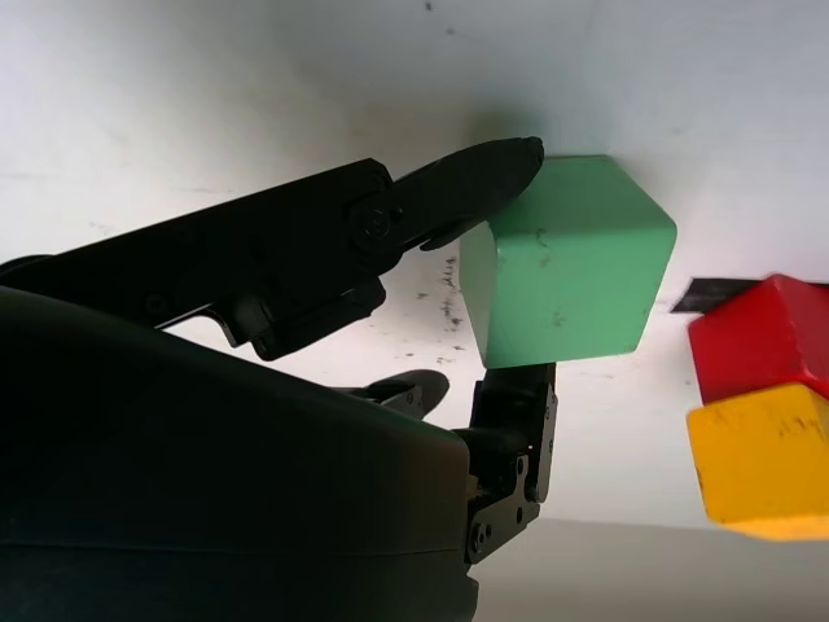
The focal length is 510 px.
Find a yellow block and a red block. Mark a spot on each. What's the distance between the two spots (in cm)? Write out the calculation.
Yellow block: pixel (758, 443), depth ≈ 19.0 cm
Red block: pixel (764, 340), depth ≈ 20.3 cm
Difference in the image plane ≈ 4.0 cm
Depth difference = 20.3 − 19.0 = 1.3 cm
Straight-line distance = √(difference in the image plane² + depth difference²) = √(4.0² + 1.3²) = 4.2 cm
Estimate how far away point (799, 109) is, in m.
0.148
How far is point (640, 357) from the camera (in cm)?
28.3
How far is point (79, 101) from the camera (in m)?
0.164
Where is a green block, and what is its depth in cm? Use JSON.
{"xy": [562, 272], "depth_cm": 12.6}
